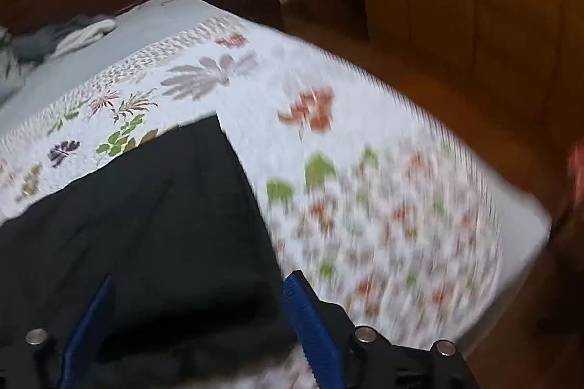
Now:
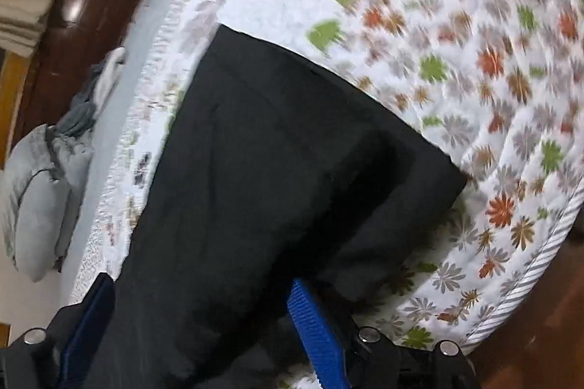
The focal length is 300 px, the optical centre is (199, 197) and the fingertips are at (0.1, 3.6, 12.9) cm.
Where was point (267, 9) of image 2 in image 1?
[255, 129]
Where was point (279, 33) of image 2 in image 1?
[250, 160]
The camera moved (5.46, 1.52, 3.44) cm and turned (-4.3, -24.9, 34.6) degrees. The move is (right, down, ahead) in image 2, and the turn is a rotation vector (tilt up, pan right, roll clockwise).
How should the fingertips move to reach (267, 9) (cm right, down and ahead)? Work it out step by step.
Match in image 1: (255, 129)
Lens distortion: too large to triangulate
Depth ≈ 21.3 cm
Right of the camera ≈ 5.7 cm
Down from the camera ≈ -15.9 cm
From the fingertips = (right, down, depth) - fingertips = (5.7, -15.9, 21.3) - (0.1, 3.6, 12.9) = (5.6, -19.5, 8.4) cm
Between the fingers? no
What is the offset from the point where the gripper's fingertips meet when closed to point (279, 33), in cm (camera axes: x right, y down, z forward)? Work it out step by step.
Match in image 1: (250, 160)
Lens distortion: too large to triangulate
Depth ≈ 18.7 cm
Right of the camera ≈ 5.8 cm
Down from the camera ≈ -11.8 cm
From the fingertips = (right, down, depth) - fingertips = (5.8, -11.8, 18.7) - (0.1, 3.6, 12.9) = (5.7, -15.4, 5.8) cm
Between the fingers? no
